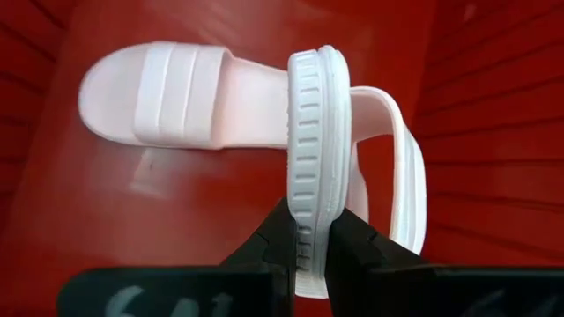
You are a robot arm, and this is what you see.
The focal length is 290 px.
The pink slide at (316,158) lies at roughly 8.1 centimeters from the camera.
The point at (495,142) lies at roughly 25.3 centimeters from the camera.
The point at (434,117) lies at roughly 32.8 centimeters from the camera.
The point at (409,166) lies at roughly 11.9 centimeters from the camera.
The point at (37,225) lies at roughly 25.3 centimeters from the camera.
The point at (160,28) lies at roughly 28.7 centimeters from the camera.
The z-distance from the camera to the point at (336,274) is 8.3 centimeters.
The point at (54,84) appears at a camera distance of 25.7 centimeters.
